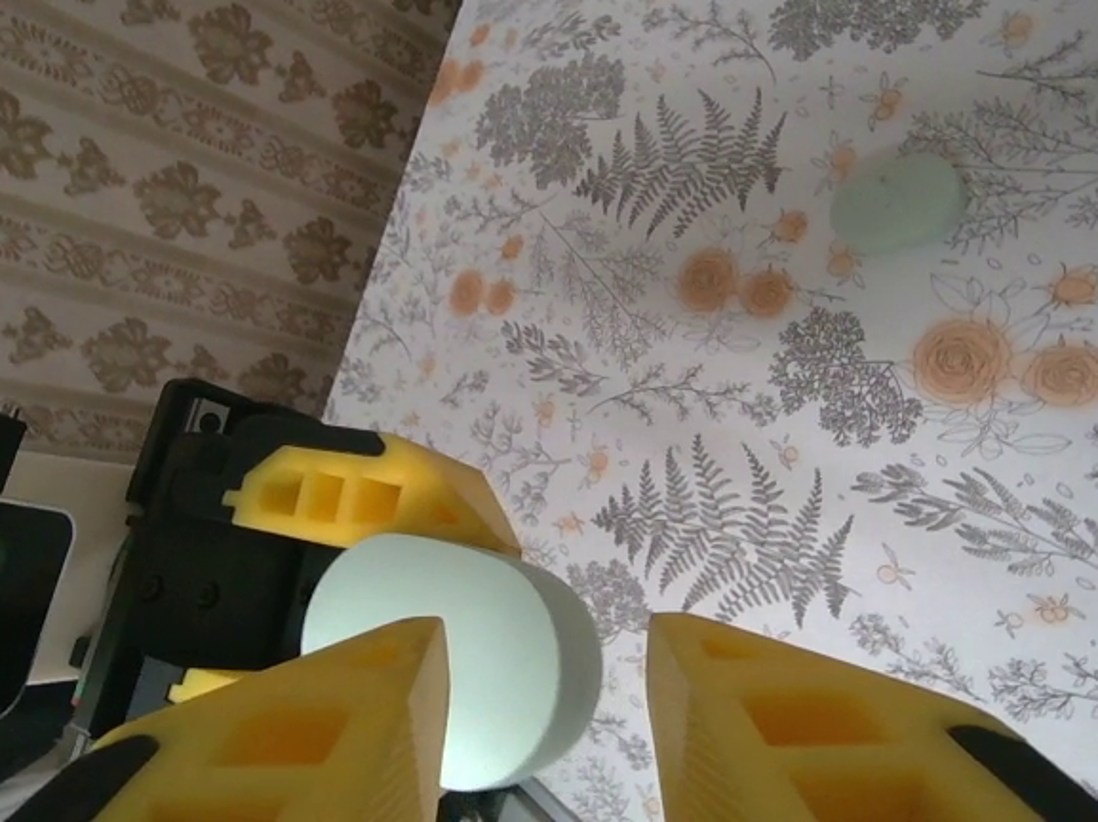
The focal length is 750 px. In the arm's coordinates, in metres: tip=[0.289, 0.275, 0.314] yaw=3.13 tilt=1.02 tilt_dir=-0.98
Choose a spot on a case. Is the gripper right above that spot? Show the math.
Case: at (467, 670)
Where the gripper would land: (1034, 623)
Offset right in the image ≈ -0.037 m
Offset up in the image ≈ -0.004 m
Image right, in the arm's axes = (cos(yaw), sin(yaw)) = (cos(3.13), sin(3.13)) = (-1.000, 0.012)
Image up, in the arm's axes = (-sin(yaw), cos(yaw)) = (-0.012, -1.000)
Move = offset right · image right + offset up · image up = -0.037 · (-1.000, 0.012) + (-0.004) · (-0.012, -1.000) = (0.037, 0.004) m
Target = tip + move = (0.289, 0.275) + (0.037, 0.004) = (0.326, 0.279) m
Distance to move = √(0.037² + 0.004²) = 0.037 m
Lined up (within 0.02 m)? 0.037 ≥ 0.02, so no
